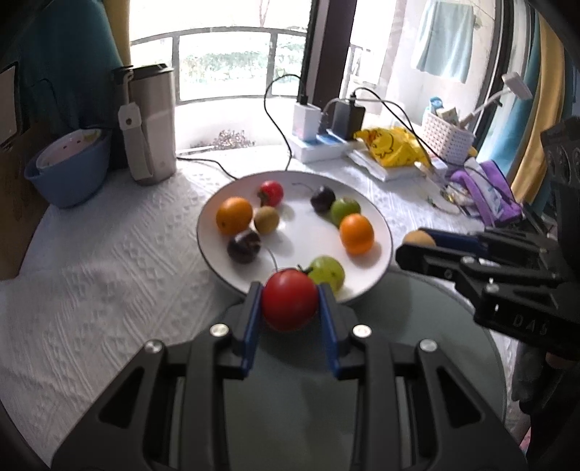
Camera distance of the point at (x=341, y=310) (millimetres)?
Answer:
92mm, roughly.
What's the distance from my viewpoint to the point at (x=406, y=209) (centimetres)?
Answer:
About 28.0cm.
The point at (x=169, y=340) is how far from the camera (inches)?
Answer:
Close to 5.3in.
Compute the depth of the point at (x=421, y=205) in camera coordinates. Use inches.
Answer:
The depth is 11.4in.
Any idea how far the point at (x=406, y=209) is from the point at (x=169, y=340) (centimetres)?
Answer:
My estimate is 31.6cm.
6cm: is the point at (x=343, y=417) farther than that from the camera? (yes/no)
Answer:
yes
